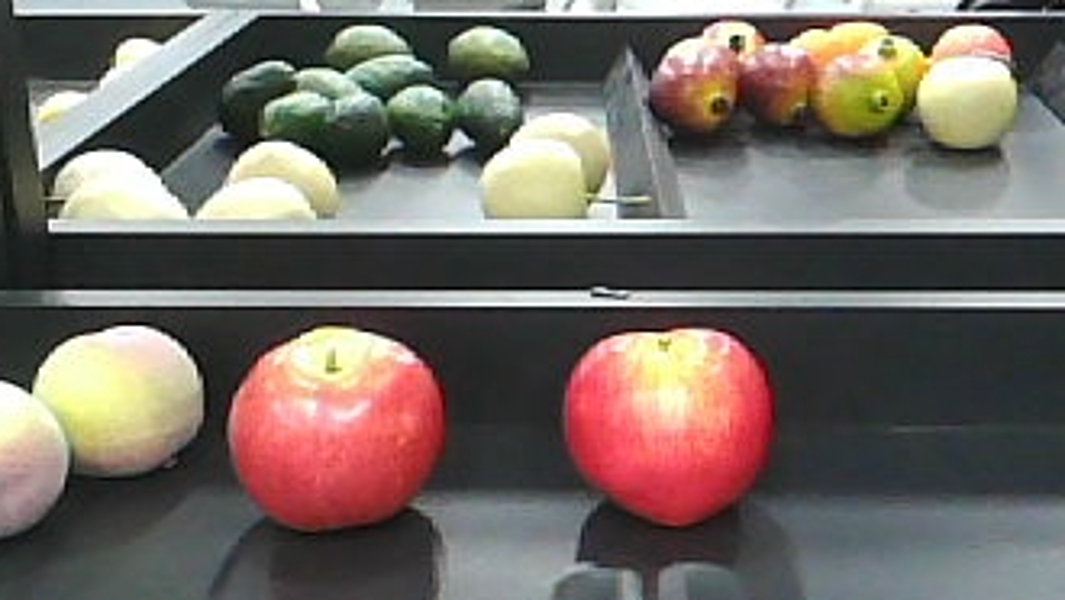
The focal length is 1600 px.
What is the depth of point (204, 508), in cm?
77.5
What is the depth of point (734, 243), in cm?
93.7
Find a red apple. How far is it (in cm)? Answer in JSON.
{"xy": [340, 411], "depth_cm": 71.3}
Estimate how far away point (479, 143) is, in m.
1.376
